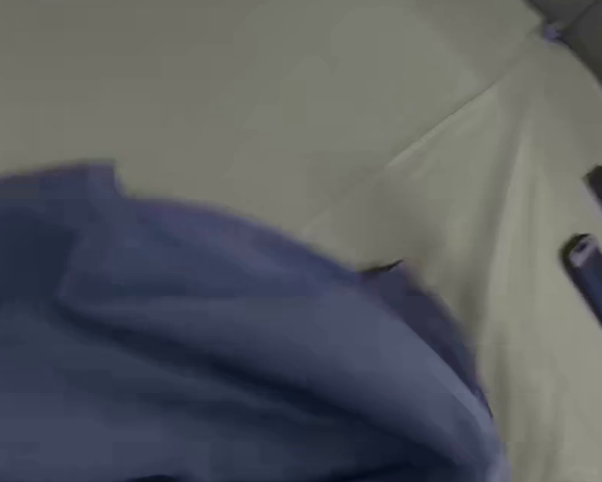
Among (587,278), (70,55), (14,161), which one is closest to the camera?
(14,161)

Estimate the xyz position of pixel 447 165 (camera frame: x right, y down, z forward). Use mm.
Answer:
(97, -53, 278)

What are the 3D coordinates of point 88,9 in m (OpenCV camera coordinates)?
(-0.148, -0.158, 0.249)

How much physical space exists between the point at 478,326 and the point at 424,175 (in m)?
0.101

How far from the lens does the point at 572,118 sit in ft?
1.208

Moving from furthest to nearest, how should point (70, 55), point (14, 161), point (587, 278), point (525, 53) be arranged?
1. point (525, 53)
2. point (587, 278)
3. point (70, 55)
4. point (14, 161)

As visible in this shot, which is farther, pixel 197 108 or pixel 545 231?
pixel 545 231

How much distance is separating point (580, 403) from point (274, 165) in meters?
0.254

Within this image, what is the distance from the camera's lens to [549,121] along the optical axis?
347mm

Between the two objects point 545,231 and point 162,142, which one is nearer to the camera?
point 162,142

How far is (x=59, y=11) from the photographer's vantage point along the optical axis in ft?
0.796

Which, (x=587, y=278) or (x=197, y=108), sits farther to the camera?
(x=587, y=278)

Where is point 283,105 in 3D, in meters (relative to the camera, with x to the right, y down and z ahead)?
(-0.012, -0.082, 0.256)

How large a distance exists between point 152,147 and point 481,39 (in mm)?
322

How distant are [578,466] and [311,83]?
31.2 cm

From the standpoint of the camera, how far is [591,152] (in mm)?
358

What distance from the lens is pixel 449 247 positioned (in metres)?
0.251

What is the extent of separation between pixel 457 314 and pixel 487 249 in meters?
0.057

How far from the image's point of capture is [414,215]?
0.252 m

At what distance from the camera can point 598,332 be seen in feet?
0.880

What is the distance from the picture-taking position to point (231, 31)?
10.70 inches

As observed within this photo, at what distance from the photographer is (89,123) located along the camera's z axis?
21.5 cm

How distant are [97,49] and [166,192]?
11.5 centimetres
